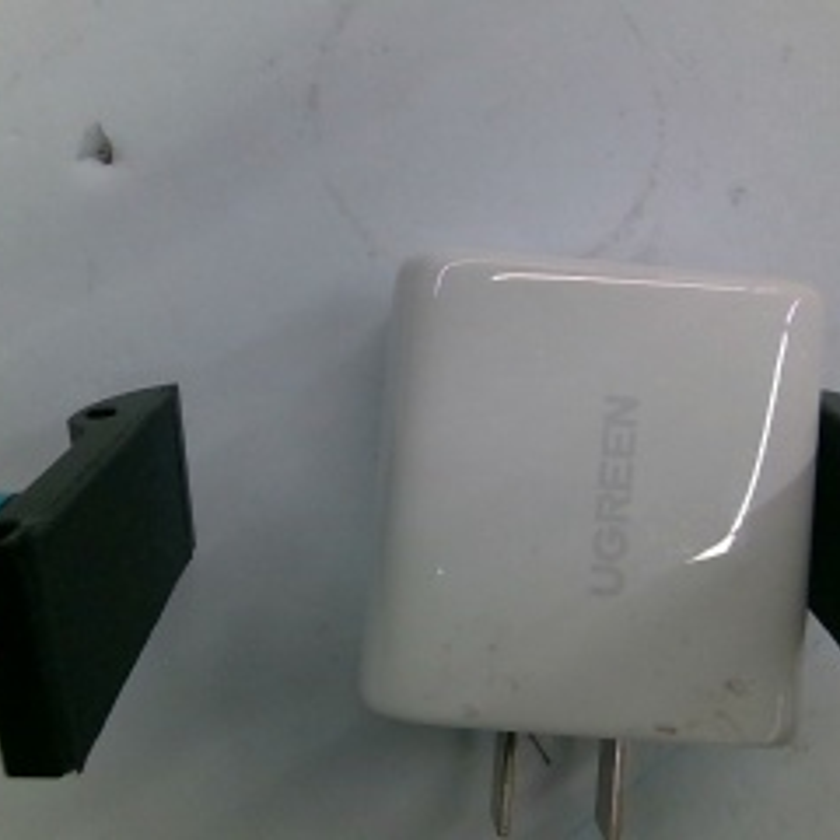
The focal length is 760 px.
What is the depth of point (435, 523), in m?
0.077
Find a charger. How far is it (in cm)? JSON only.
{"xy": [586, 603], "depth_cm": 7.7}
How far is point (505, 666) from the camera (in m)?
0.077
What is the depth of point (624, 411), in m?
0.078
